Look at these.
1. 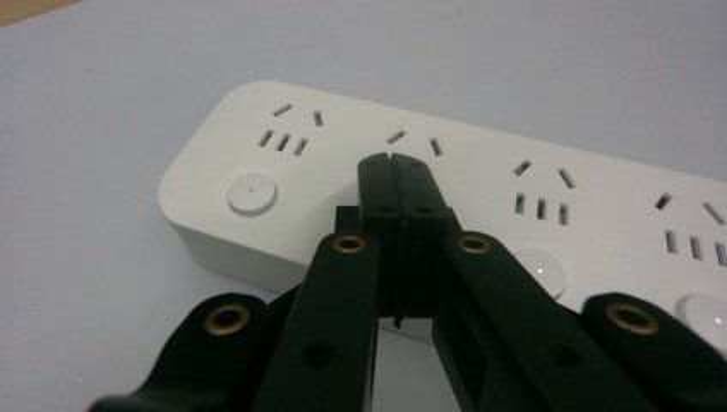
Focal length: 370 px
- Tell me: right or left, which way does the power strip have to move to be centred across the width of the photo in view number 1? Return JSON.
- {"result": "left"}
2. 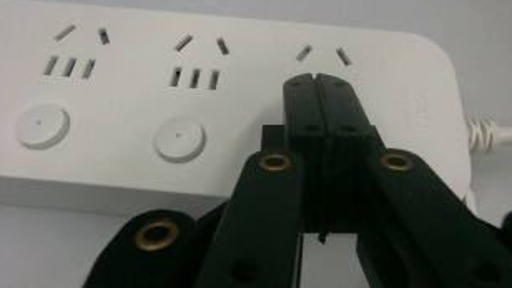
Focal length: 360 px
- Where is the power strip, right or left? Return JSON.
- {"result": "left"}
